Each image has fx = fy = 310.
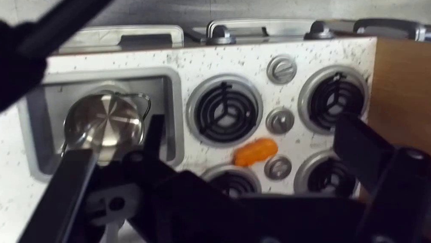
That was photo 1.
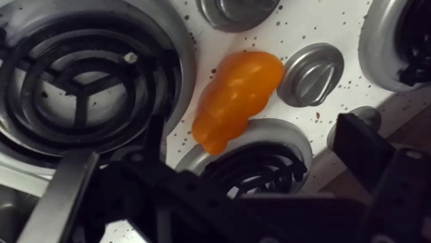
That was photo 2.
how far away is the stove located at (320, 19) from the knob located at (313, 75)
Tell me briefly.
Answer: They're about 1.5in apart.
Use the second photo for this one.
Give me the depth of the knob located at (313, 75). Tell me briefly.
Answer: About 8.7in from the camera.
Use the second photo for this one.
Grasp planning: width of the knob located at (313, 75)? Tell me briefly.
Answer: Close to 2.1in.
